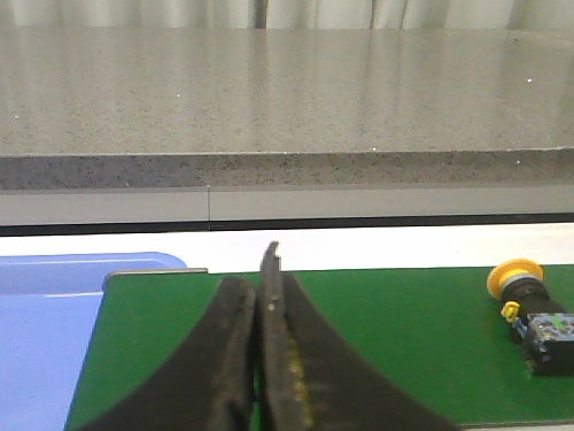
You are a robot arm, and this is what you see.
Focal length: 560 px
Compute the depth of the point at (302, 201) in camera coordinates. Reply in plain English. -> 603 millimetres.
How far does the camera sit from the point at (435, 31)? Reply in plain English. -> That's 1142 millimetres.
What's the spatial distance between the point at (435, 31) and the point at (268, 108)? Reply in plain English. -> It comes to 601 millimetres.
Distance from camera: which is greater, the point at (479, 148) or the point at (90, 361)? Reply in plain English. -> The point at (479, 148).
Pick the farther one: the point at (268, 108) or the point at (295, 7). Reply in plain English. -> It would be the point at (295, 7).
